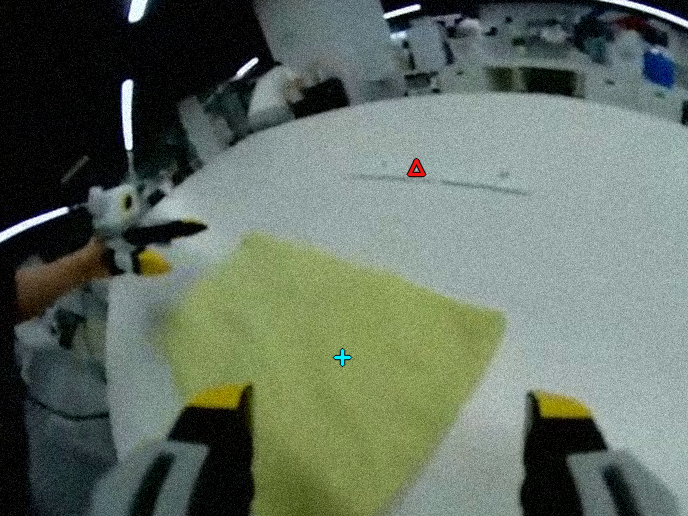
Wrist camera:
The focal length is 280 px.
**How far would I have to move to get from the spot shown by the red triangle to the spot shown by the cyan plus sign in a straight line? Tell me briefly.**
approx 12.4 inches

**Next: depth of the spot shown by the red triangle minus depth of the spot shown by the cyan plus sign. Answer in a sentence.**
That's about 8.0 inches.

